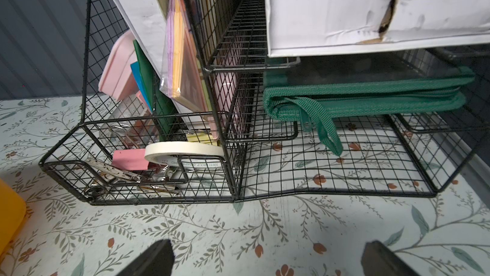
[INFO] gripper-frame vertical shift to the storage box at x=408, y=3: up 9.9 cm
[INFO] viewer distance to the storage box at x=408, y=3: 12.4 cm
[INFO] required lateral move for the storage box at x=408, y=3: right
